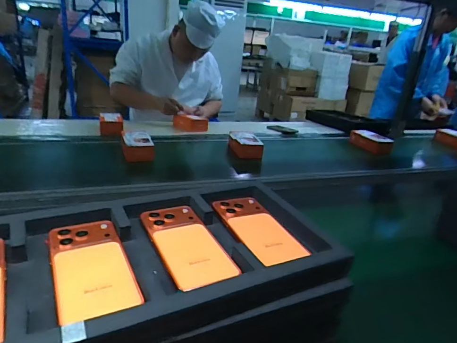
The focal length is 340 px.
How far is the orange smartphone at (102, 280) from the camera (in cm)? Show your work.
Edge pixels: (79, 224), (102, 316)
Actual size across the view ≈ 10.2 cm
Size in pixels = √((102 − 79)² + (316 − 224)²) = 95 px
Depth = focal length × actual size ÷ size in pixels = 340 × 10.2 ÷ 95 = 36.5 cm
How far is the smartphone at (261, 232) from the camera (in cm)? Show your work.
Edge pixels: (212, 203), (310, 254)
Actual size across the view ≈ 15.4 cm
Size in pixels = √((310 − 212)² + (254 − 203)²) = 110 px
Depth = focal length × actual size ÷ size in pixels = 340 × 15.4 ÷ 110 = 47.6 cm
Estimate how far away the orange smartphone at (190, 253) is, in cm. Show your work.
Edge pixels: (168, 207), (211, 284)
Actual size across the view ≈ 11.0 cm
Size in pixels = √((211 − 168)² + (284 − 207)²) = 88 px
Depth = focal length × actual size ÷ size in pixels = 340 × 11.0 ÷ 88 = 42.5 cm
